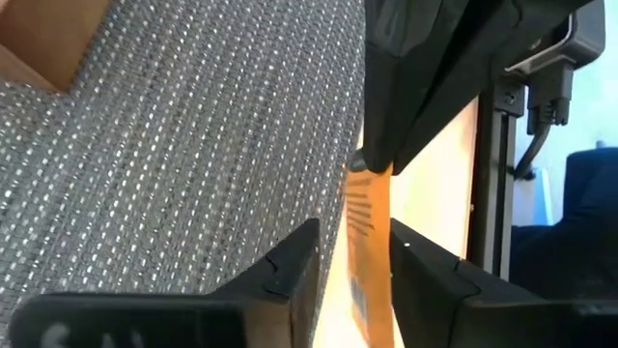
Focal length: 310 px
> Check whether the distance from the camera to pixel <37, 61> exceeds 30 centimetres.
No.
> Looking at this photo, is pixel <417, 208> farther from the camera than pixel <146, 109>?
Yes.
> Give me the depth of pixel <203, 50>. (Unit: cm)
About 17.6 centimetres.
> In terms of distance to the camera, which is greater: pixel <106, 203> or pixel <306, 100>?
Pixel <306, 100>.
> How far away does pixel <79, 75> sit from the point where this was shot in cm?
About 15.5 centimetres.
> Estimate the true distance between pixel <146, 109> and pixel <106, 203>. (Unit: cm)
About 5.1 centimetres.
